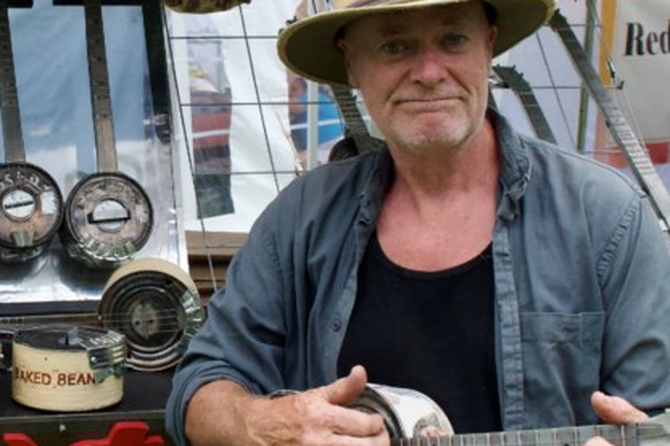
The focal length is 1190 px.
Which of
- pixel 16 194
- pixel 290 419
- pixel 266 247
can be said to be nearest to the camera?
pixel 290 419

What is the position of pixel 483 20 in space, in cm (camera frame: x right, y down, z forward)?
(22, -31, 184)

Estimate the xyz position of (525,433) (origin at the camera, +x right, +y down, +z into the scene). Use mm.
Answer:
(252, 282, 1632)

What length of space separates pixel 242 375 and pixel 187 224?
236 centimetres

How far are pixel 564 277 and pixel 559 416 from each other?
0.63 feet

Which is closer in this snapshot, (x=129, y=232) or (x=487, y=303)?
(x=487, y=303)

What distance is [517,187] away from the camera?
176 cm

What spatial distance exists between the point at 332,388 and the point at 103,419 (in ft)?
2.98

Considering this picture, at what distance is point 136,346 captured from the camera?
2804 millimetres

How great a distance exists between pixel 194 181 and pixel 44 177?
0.84 m

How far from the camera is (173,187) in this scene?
139 inches

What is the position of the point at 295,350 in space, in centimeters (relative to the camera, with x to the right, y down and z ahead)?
(-6, 20, 187)

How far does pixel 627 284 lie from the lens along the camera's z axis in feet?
5.64

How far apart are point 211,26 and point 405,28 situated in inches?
152

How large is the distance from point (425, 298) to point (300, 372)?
0.24 m

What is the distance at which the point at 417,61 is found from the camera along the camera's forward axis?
1.76 meters

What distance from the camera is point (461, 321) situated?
174 cm

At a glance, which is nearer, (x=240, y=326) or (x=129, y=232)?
(x=240, y=326)

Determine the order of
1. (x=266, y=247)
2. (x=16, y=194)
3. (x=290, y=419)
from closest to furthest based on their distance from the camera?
(x=290, y=419) < (x=266, y=247) < (x=16, y=194)

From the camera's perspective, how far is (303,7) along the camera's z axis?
467cm

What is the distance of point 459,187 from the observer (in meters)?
1.82

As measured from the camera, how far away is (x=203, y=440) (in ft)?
5.88

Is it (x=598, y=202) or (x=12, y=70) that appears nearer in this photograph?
(x=598, y=202)
